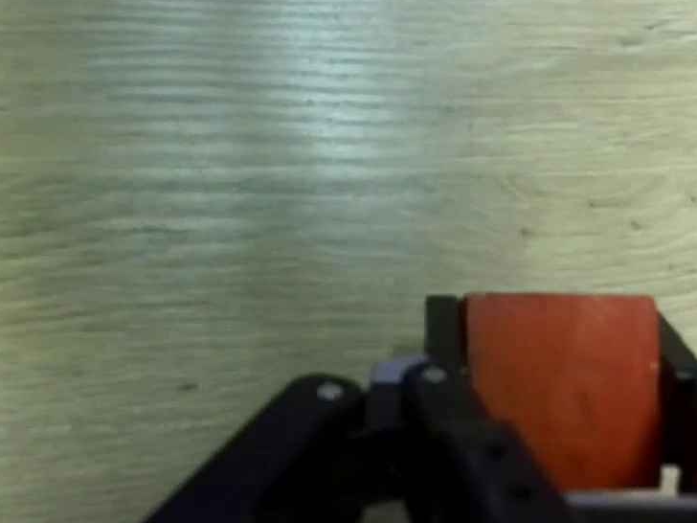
Question: How far from the camera would you say the point at (137,56) is, in centimeters? Just the number.
Answer: 20.3

Question: How far from the camera would you say the point at (279,227) is, in centimeters? Just the number.
Answer: 20.2

Question: How far from the camera would you say the point at (460,36) is, in centimeters? Just the number.
Answer: 21.3

Question: How far from the camera would you say the point at (178,346) is, in centimeters? Just the number.
Answer: 19.6

Question: How far from the camera would you say the point at (368,432) is, in centimeters? Just the number.
Answer: 11.7

Question: How far from the camera would you say the point at (214,17) is, in centimeters? Just the number.
Answer: 20.6

Question: Between the point at (137,56) and the point at (460,36), what's the distance, in centimeters? Just the number.
Answer: 9.4

Question: i need the depth for the point at (249,438)
Give it in centimeters. Just the number.
Answer: 10.7

